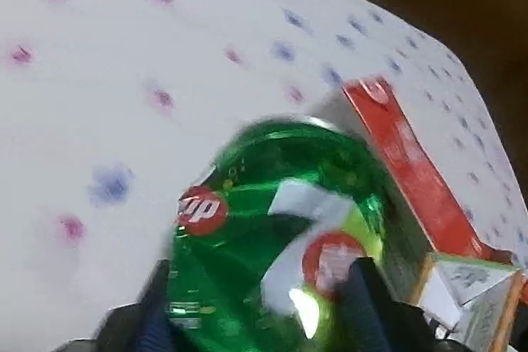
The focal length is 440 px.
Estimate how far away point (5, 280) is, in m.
0.107
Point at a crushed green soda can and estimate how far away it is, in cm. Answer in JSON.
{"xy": [293, 199], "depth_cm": 12.1}
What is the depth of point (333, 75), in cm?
23.5
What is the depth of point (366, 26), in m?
0.287
